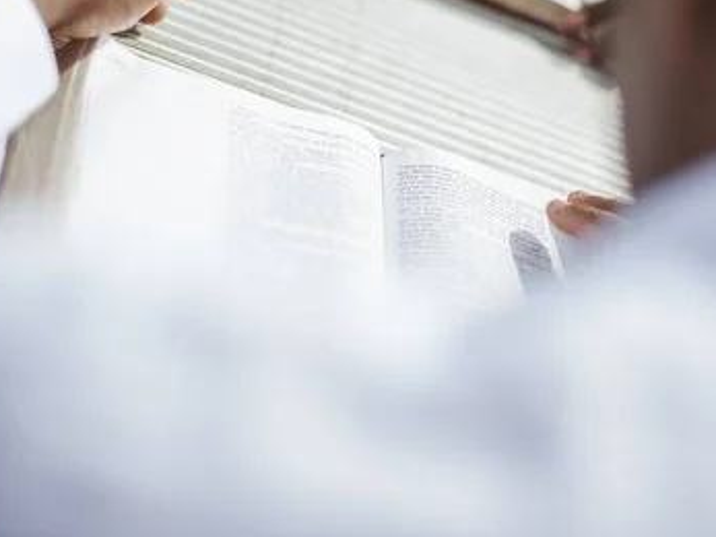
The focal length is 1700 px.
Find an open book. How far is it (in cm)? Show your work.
Pixel: (273, 182)
Endpoints: (29, 124), (554, 253)
Apparent size = √((554 − 29)² + (253 − 124)²) = 541 px
Actual size ≈ 28.0 cm
Depth = focal length × actual size ÷ apparent size = 1700 × 28.0 ÷ 541 = 88.0 cm
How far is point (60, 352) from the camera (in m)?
0.614
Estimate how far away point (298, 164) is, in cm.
90.5
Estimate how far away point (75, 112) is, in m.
0.861
